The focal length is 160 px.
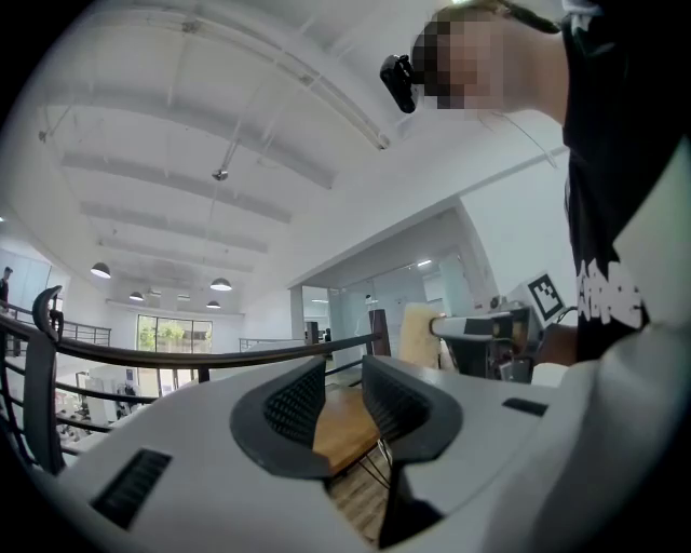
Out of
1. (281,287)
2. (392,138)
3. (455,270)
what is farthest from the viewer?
(281,287)

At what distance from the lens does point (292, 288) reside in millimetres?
4039

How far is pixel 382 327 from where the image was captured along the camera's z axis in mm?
1894

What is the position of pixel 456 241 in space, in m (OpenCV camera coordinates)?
(2.388, -0.743, 3.065)

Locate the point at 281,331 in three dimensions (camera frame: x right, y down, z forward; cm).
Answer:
(-166.1, 144.6, 399.7)

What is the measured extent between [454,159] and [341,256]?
1.971 meters

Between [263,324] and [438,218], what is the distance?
5753mm

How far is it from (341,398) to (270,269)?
14.276 ft

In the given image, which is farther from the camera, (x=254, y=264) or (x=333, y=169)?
(x=254, y=264)

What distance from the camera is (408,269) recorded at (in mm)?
3873

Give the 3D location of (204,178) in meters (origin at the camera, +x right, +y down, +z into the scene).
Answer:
(-2.720, -1.893, 2.302)

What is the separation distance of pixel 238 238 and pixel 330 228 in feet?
10.741

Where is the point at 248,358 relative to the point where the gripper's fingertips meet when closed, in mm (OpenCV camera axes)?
(-549, 411, 678)

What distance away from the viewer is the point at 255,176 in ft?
8.453

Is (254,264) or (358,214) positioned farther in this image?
(254,264)

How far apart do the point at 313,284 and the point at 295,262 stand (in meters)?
1.366

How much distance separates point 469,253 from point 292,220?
410.6 cm

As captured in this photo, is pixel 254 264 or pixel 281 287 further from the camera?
pixel 254 264

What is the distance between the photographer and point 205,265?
443.2cm

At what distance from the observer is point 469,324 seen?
15.3 centimetres

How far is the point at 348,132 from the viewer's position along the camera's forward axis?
1971 mm

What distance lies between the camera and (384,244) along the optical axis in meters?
3.934

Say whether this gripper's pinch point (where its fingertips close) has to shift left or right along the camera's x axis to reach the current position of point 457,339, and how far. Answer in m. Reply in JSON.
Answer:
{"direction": "right", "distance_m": 0.122}

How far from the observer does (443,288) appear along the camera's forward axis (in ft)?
10.953

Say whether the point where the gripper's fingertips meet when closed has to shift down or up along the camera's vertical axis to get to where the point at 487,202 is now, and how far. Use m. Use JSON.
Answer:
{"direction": "up", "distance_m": 0.764}

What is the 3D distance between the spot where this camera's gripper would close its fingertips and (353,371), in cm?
489.0

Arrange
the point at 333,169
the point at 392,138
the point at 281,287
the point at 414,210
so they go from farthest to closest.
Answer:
the point at 281,287 > the point at 333,169 > the point at 392,138 > the point at 414,210
